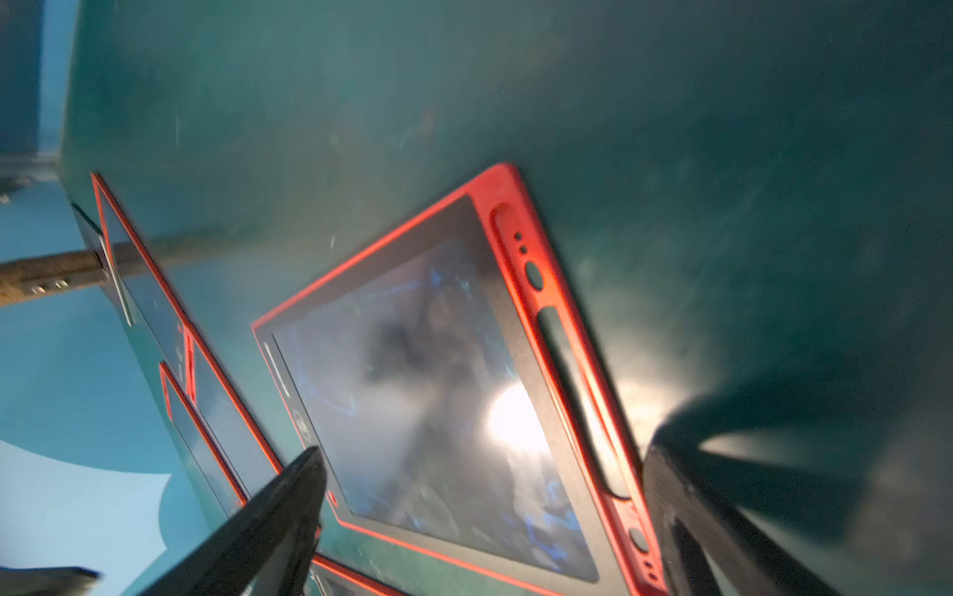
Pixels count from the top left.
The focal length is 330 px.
Question: Need depth of the tablet near column 425, row 388 from the camera.
1. 12.2 inches
2. 5.6 inches
3. 26.6 inches
Answer: 2.

Question: How far should the hand move laterally to line up with the tablet near column 425, row 388?
1. right: 1.1 inches
2. left: 1.1 inches
Answer: 2.

